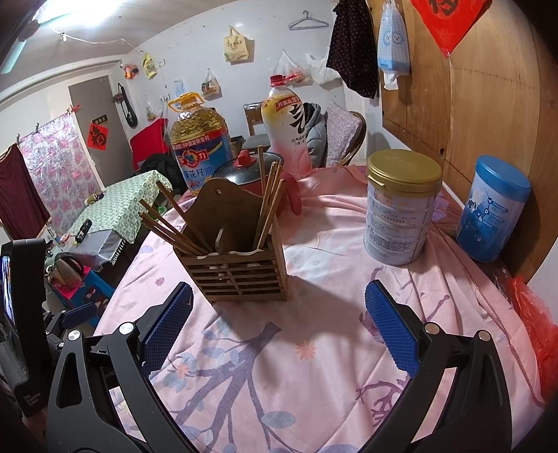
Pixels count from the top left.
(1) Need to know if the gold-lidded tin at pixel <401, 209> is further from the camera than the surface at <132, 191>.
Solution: No.
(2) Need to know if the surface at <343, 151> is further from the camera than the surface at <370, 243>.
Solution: Yes.
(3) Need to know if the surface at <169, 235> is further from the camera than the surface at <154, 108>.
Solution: No.
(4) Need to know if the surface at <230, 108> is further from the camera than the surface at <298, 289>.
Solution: Yes.
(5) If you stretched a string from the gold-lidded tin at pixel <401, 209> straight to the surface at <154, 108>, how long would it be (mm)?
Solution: 3076 millimeters.
